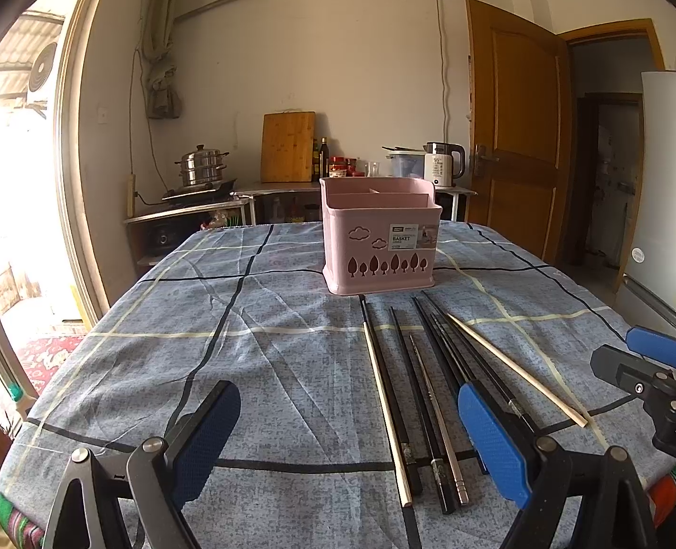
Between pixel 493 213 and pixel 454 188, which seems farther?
pixel 493 213

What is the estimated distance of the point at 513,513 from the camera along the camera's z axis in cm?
10.4

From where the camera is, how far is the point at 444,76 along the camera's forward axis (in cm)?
148.0

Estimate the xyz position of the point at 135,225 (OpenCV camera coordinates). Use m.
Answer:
(-1.113, -0.294, 1.316)

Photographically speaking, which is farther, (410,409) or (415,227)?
(415,227)

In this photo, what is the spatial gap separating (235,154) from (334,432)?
5.919 ft

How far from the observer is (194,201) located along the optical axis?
130.4cm

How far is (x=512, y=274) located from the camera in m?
0.42

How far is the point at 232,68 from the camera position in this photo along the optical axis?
1.41 metres

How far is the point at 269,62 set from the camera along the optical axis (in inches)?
55.95

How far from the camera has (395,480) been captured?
142 mm

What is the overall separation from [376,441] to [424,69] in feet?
6.54

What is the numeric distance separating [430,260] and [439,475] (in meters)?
0.29

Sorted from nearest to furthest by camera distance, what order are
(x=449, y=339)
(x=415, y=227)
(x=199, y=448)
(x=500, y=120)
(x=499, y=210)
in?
(x=199, y=448), (x=449, y=339), (x=415, y=227), (x=500, y=120), (x=499, y=210)

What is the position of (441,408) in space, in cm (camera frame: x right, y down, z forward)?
(7.8, 10.0, 19.4)

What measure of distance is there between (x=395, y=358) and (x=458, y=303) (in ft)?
0.45

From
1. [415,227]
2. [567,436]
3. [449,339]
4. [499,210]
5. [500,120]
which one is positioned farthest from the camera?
[499,210]

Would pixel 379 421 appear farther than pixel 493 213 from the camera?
No

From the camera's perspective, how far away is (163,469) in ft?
0.18

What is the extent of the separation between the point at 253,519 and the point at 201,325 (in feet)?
0.75

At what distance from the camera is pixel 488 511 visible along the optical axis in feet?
0.36

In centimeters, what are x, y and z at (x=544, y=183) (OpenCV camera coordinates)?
(125.8, -60.2, 141.3)

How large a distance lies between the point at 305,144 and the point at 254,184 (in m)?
0.37
